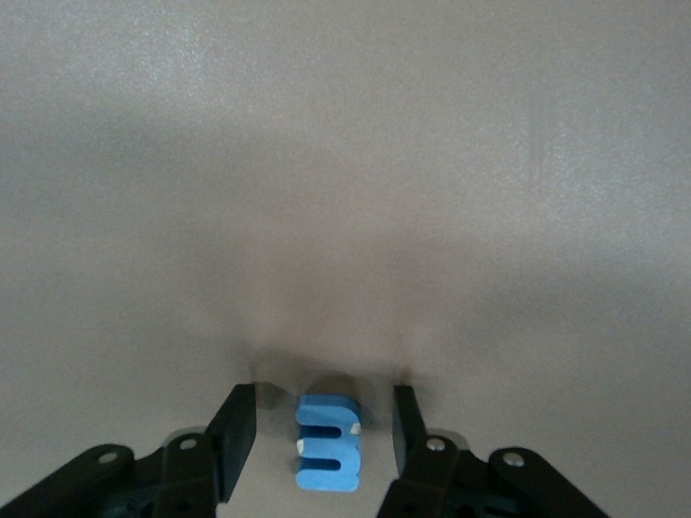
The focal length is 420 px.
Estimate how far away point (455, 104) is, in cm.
13.3
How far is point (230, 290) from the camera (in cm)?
14.9
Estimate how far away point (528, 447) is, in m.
0.158
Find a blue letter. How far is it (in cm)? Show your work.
Pixel: (327, 441)
Edges: (328, 393), (328, 491)
Span in the image = 491 - 393 = 98 px
Actual span ≈ 3.8 cm
Distance from the camera = focal length × actual span / span in the image = 420 × 3.8 / 98 = 16.3 cm
